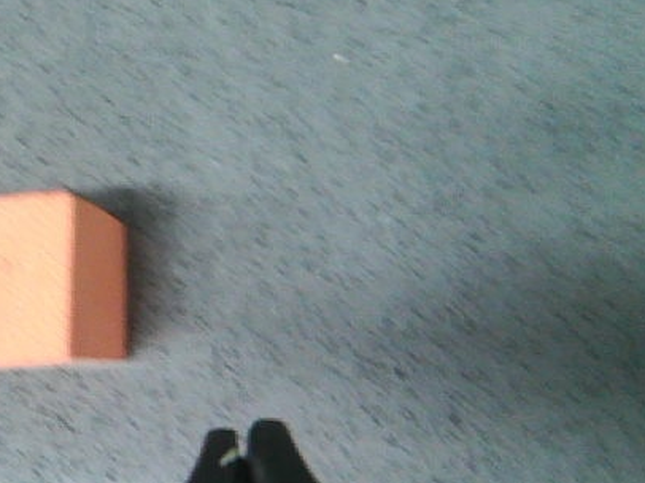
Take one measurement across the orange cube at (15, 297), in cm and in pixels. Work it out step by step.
True size ≈ 6.0 cm
Endpoints: (13, 193), (17, 365)
Size in the image = √((17 − 13)² + (365 − 193)²) = 172 px
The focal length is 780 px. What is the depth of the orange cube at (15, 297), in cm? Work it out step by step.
Depth = focal length × true size / size in the image = 780 × 6.0 / 172 = 27.2 cm
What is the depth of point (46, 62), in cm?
34.7
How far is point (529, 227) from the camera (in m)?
0.31
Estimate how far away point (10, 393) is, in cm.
32.8
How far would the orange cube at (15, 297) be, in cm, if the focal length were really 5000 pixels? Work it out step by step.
Depth = focal length × true size / size in the image = 5000 × 6.0 / 172 = 174.4 cm
